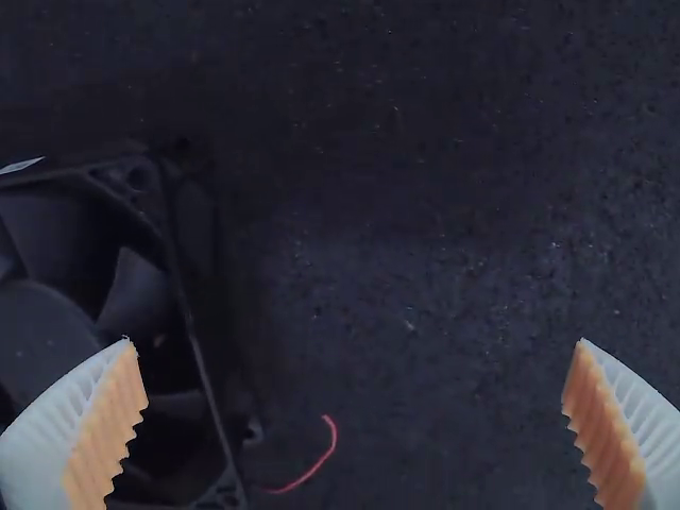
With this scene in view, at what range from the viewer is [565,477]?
0.17 metres

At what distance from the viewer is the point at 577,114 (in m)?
0.13

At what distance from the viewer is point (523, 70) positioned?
125 mm

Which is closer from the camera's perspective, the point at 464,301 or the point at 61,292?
the point at 61,292

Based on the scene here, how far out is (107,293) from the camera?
121 mm

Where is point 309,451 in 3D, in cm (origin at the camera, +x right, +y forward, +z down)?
(-1.1, 16.8, 5.5)

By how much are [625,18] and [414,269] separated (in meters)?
0.09

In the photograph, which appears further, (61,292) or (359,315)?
(359,315)

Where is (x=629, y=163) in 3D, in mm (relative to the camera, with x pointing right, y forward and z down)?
(72, 131, -27)

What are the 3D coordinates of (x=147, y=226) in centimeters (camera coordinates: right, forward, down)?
(-3.9, 10.8, -0.8)

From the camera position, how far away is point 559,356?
5.99 inches

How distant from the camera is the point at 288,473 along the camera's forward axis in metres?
0.17

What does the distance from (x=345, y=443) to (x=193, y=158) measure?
9.2 cm

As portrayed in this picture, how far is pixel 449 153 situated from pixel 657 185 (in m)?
0.06

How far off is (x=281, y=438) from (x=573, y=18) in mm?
141

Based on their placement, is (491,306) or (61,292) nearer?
(61,292)

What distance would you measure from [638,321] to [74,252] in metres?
0.15

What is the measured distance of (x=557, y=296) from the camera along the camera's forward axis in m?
0.15

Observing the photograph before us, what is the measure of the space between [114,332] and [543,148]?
109 mm

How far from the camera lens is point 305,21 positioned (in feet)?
0.40

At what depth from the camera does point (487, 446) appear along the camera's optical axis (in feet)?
0.54
